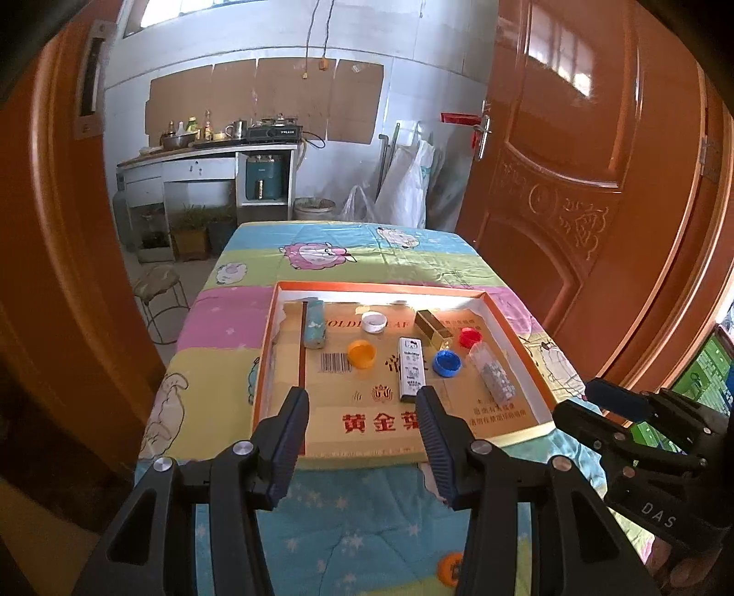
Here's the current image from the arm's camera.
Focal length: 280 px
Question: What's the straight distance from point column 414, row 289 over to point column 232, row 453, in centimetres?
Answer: 33.4

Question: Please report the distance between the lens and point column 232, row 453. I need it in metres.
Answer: 0.072

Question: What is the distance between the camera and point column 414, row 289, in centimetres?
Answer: 37.8

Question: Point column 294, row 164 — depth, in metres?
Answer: 1.403

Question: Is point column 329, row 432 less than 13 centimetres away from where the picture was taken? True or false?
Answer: False.

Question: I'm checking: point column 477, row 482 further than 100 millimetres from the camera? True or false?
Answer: False.

